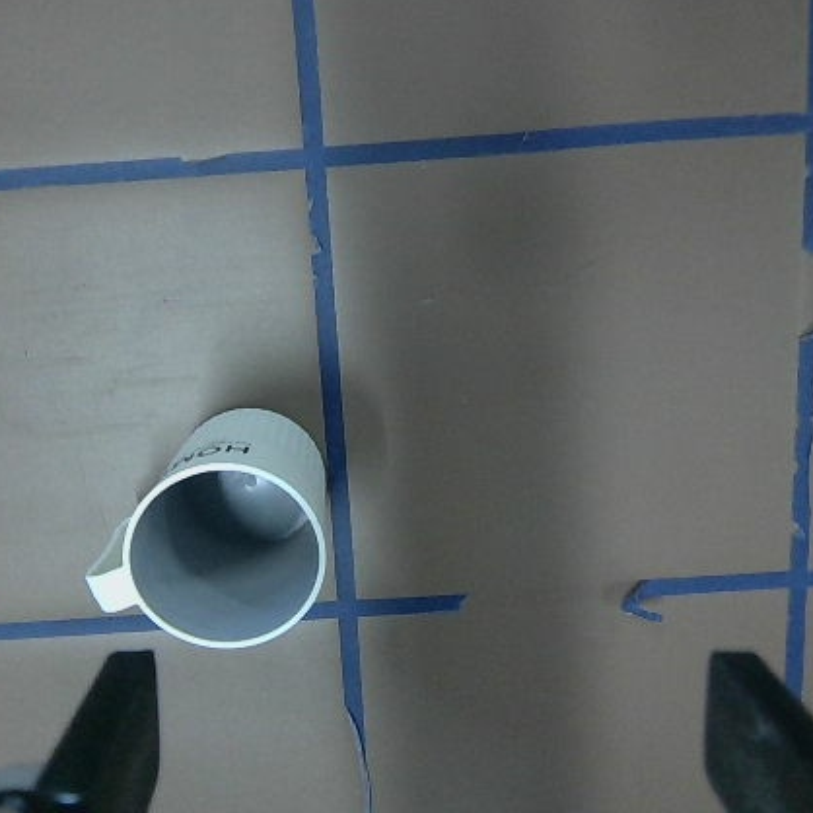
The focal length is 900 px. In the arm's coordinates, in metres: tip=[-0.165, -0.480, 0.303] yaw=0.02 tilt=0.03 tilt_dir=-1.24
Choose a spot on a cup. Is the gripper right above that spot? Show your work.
Cup: pixel (224, 539)
Where the gripper would land: (378, 380)
Gap right in the image ≈ -0.081 m
Gap up in the image ≈ -0.082 m
Image right, in the arm's axes = (cos(yaw), sin(yaw)) = (cos(0.02), sin(0.02)) = (1.000, 0.020)
Image up, in the arm's axes = (-sin(yaw), cos(yaw)) = (-0.020, 1.000)
Move = gap right × image right + gap up × image up = -0.081 × (1.000, 0.020) + (-0.082) × (-0.020, 1.000) = (-0.079, -0.084) m
Target = tip + move = (-0.165, -0.480) + (-0.079, -0.084) = (-0.244, -0.564) m
Distance to move = √((-0.079)² + (-0.084)²) = 0.115 m
Lined up (within 0.02 m)? 0.115 ≥ 0.02, so no
